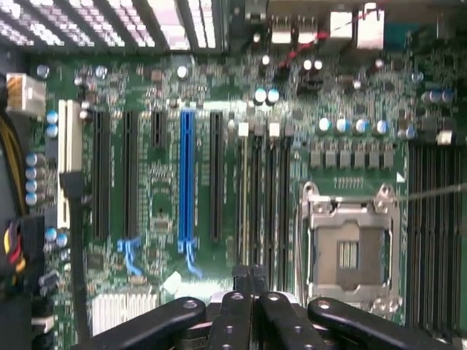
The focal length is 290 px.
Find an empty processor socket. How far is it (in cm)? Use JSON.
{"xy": [350, 249], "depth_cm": 20.6}
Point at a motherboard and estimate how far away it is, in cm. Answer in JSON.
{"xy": [204, 95], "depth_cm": 20.8}
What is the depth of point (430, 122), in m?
0.204
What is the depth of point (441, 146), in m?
0.203
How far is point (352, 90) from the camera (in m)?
0.202
